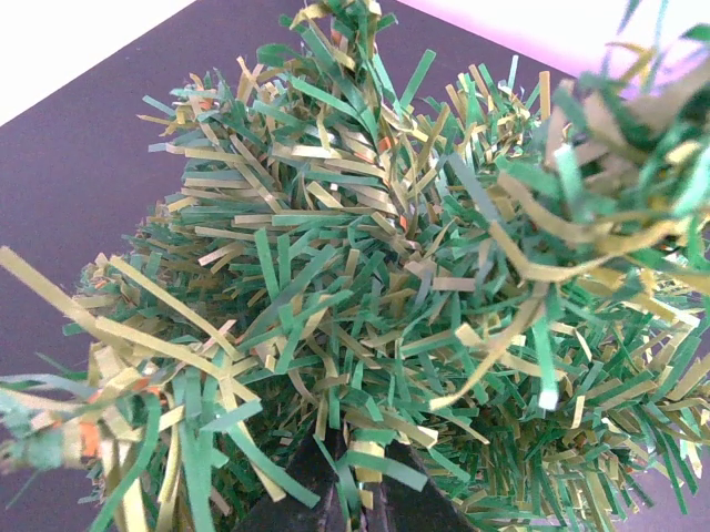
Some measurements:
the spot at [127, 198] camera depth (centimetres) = 39.4
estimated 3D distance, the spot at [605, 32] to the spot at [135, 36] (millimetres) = 593
